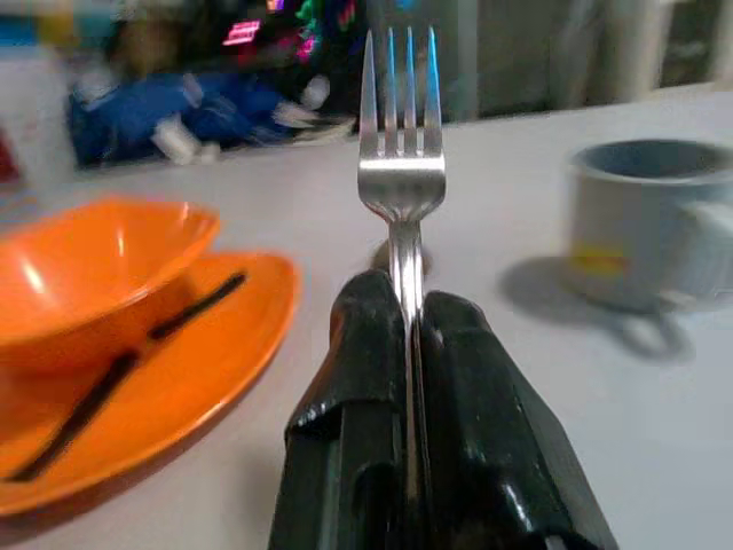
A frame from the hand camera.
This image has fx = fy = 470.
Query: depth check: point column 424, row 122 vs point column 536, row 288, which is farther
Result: Point column 536, row 288.
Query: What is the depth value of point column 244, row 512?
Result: ~181 mm.
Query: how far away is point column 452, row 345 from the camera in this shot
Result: ~72 mm.
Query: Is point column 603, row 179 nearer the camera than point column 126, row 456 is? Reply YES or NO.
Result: NO.
